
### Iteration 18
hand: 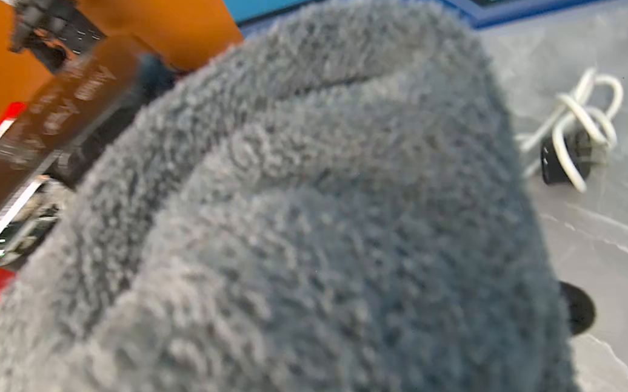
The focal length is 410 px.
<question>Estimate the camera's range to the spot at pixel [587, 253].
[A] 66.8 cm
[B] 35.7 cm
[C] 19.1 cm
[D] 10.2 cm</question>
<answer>[B]</answer>
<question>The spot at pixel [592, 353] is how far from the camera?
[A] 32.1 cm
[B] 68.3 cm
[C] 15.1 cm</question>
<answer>[A]</answer>
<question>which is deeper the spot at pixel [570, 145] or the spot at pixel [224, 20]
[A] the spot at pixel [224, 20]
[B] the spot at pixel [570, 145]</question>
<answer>[A]</answer>
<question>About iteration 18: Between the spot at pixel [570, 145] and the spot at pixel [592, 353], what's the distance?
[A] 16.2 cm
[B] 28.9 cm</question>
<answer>[A]</answer>
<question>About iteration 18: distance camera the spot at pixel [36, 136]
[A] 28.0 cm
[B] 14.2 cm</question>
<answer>[A]</answer>

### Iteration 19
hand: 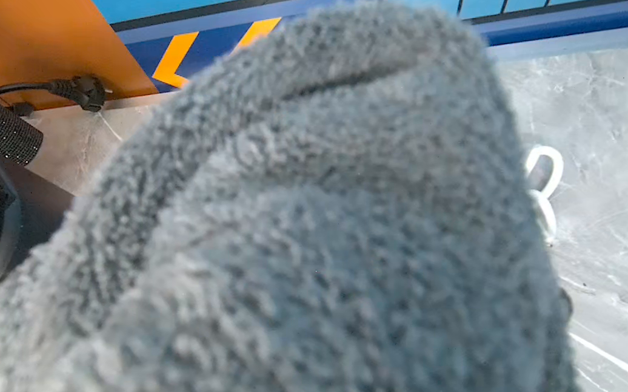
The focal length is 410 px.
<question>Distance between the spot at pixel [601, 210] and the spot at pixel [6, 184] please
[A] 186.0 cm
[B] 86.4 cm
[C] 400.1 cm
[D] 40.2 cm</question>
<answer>[D]</answer>
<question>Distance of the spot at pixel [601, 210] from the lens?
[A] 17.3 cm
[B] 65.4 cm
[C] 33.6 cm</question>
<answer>[C]</answer>
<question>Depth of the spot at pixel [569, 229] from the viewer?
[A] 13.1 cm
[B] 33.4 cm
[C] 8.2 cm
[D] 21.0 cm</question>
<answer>[B]</answer>
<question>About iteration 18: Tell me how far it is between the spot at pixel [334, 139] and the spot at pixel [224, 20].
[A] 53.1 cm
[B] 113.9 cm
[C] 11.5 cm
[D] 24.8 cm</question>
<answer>[A]</answer>
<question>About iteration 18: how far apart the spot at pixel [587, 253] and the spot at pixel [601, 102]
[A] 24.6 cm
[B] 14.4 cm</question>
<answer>[B]</answer>
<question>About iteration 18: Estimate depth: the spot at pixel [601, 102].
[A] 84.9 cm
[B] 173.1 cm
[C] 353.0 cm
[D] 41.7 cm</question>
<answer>[D]</answer>
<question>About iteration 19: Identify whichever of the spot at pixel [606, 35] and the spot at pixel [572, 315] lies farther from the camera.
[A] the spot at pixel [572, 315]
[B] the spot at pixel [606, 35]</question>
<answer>[B]</answer>
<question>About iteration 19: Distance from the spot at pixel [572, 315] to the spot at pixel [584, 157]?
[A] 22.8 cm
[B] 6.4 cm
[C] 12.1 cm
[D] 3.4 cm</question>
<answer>[C]</answer>
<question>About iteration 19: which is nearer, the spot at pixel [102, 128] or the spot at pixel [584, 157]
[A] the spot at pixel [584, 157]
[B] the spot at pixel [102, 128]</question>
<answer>[A]</answer>
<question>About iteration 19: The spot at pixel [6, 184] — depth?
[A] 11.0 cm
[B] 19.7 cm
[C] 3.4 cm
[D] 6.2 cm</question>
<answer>[B]</answer>
